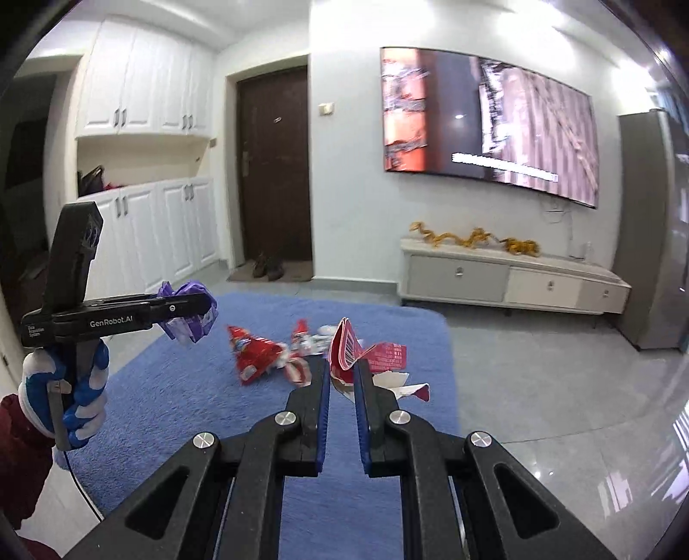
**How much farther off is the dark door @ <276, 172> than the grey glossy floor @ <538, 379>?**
Seen from the camera, the dark door @ <276, 172> lies further off than the grey glossy floor @ <538, 379> by about 4.1 ft.

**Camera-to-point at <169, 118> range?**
Relative to the camera, the point at <169, 118> sits at a depth of 4.5 ft.

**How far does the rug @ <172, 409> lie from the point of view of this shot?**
The camera sees the rug @ <172, 409> at a depth of 1.0 ft.

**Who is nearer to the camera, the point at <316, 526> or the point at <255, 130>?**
Of the point at <255, 130> and the point at <316, 526>, the one nearer the lens is the point at <316, 526>.

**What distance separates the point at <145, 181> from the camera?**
Seen from the camera, the point at <145, 181> lies at a depth of 5.0 ft.

